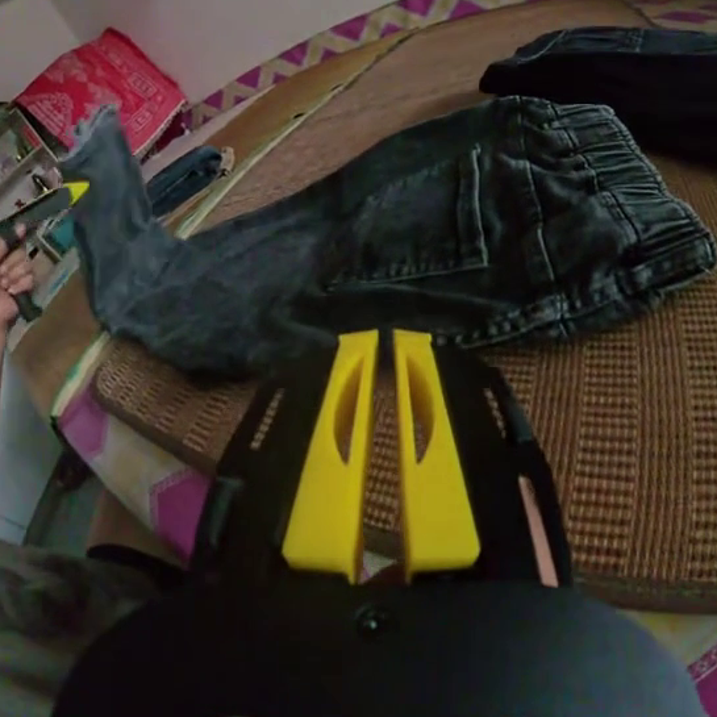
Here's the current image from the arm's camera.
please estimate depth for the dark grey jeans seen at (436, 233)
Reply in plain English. The camera is 1.2 feet from the dark grey jeans seen at (436, 233).
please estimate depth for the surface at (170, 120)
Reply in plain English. The camera is 8.7 feet from the surface at (170, 120).
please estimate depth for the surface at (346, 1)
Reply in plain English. The camera is 5.3 feet from the surface at (346, 1).
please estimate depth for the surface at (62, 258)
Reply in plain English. The camera is 8.3 feet from the surface at (62, 258).
